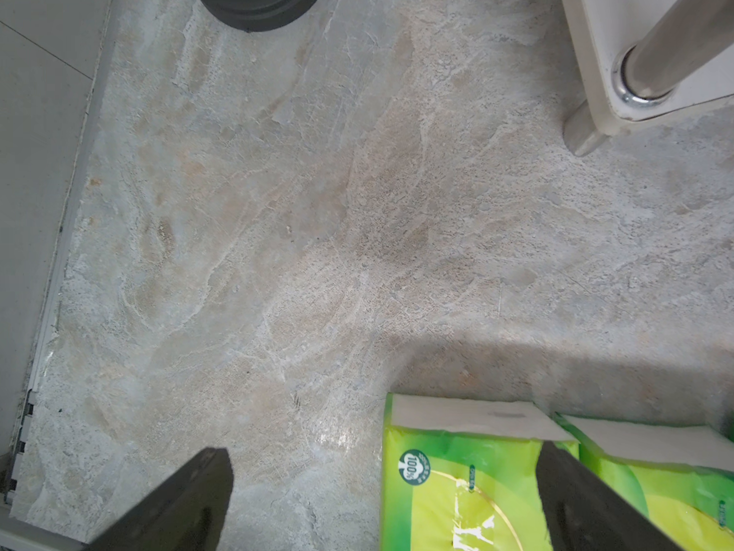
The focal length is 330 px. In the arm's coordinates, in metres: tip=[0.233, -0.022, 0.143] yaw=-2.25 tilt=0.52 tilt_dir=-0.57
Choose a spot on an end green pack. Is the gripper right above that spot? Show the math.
End green pack: at (464, 475)
Going straight down, the gripper lands at: (399, 356)
Gap right in the picture ≈ 0.033 m
Gap up in the picture ≈ -0.039 m
Picture right, in the arm's axes = (cos(yaw), sin(yaw)) = (cos(-2.25), sin(-2.25)) = (-0.628, -0.778)
Picture up, in the arm's axes = (-sin(yaw), cos(yaw)) = (0.778, -0.628)
Move = gap right * picture right + gap up * picture up = 0.033 * (-0.628, -0.778) + (-0.039) * (0.778, -0.628) = (-0.051, -0.001) m
Goal = tip + move = (0.233, -0.022) + (-0.051, -0.001) = (0.182, -0.023) m
Distance to move = sqrt((-0.051)^2 + (-0.001)^2) = 0.051 m
Lined up (within 0.02 m)? 0.051 >= 0.02, so no
